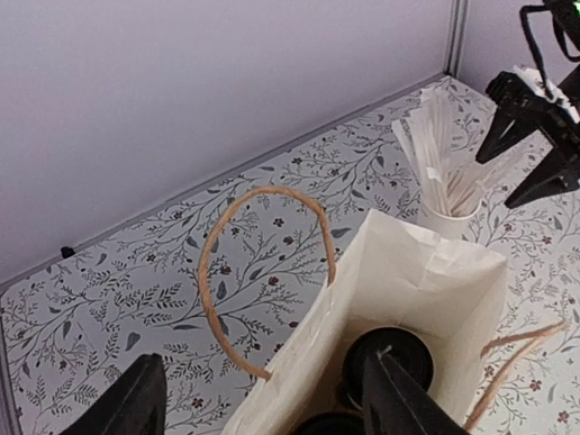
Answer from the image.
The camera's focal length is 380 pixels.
Operator: If I wanted my jaws lined up with the black round lid at <335, 433>, how far would I slide sideways?
A. 6 cm right
B. 6 cm left
Robot: A.
Operator: if the hand moves 4.2 cm straight ahead, does it still fall short of the black round lid at <335, 433>
A. Yes
B. No
Robot: A.
